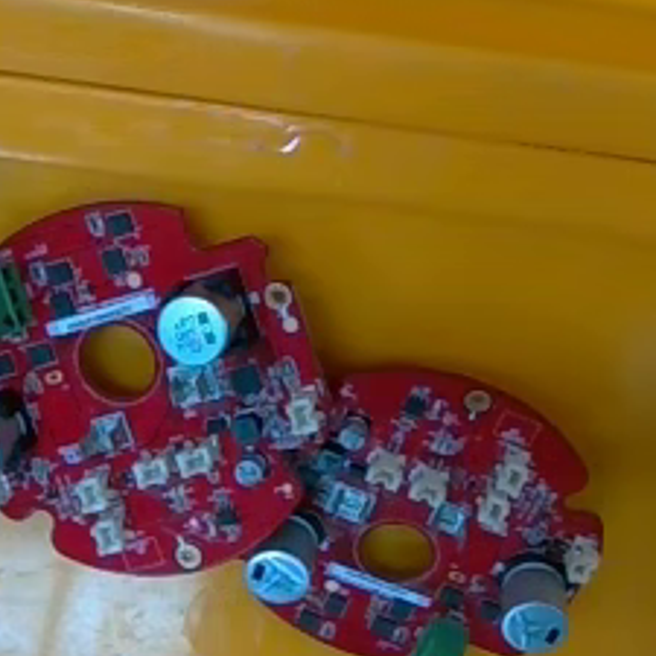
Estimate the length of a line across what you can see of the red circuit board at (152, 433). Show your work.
True span ~ 9.3 cm
Opposite edges: (66, 210), (204, 566)
Span in the image = sqrt((204 - 66)**2 + (566 - 210)**2) = 382 px
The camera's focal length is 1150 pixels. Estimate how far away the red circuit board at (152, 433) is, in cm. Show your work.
Depth = focal length * true span / span in the image = 1150 * 9.3 / 382 = 28.0 cm
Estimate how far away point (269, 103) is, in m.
0.19
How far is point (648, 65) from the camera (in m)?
0.20
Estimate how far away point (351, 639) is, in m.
0.30
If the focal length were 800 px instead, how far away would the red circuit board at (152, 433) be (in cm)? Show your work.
Depth = focal length * true span / span in the image = 800 * 9.3 / 382 = 19.5 cm
